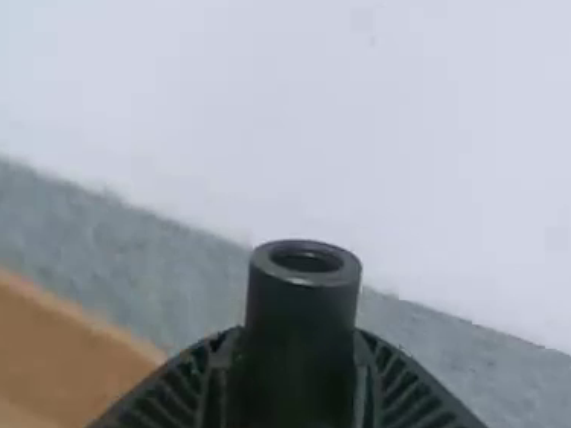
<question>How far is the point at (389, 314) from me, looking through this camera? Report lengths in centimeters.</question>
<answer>44.8 centimeters</answer>
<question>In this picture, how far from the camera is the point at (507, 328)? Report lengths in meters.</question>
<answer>0.467 meters</answer>
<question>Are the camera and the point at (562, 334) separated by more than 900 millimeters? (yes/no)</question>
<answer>no</answer>
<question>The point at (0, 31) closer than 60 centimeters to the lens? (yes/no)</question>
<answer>yes</answer>
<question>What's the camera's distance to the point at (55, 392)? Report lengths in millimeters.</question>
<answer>258 millimeters</answer>
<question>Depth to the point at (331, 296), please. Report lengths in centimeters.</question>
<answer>11.0 centimeters</answer>
